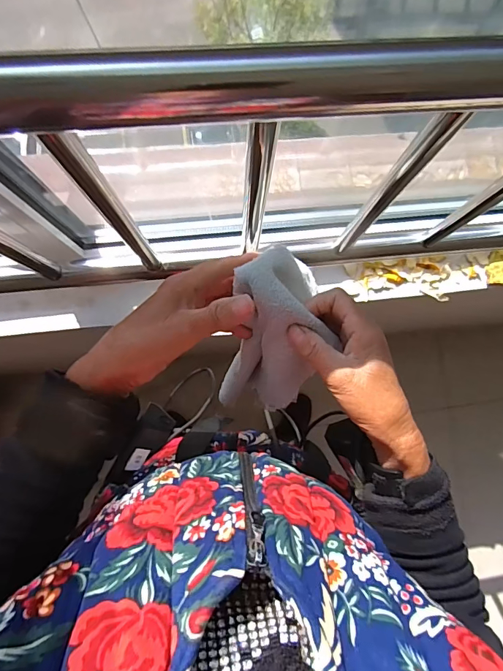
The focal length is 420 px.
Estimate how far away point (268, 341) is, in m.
0.338
